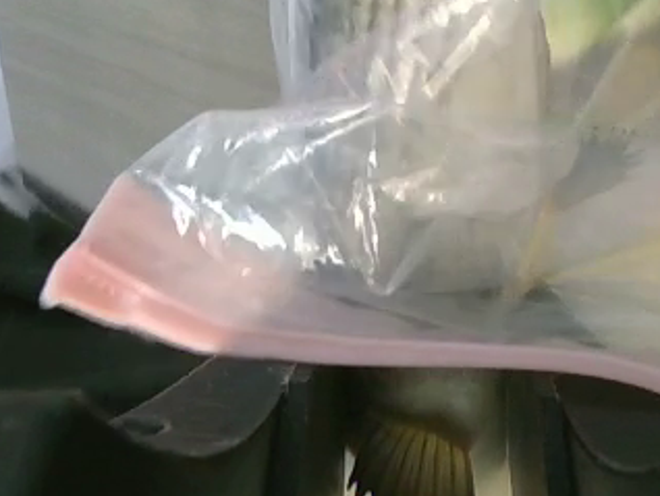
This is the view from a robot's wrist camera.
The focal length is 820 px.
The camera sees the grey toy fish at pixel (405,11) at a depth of 11.2 cm.
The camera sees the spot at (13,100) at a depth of 71.9 cm.
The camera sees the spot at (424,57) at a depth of 11.2 cm.
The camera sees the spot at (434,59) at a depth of 11.2 cm.
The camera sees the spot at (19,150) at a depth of 74.5 cm.
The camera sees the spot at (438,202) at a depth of 11.6 cm.
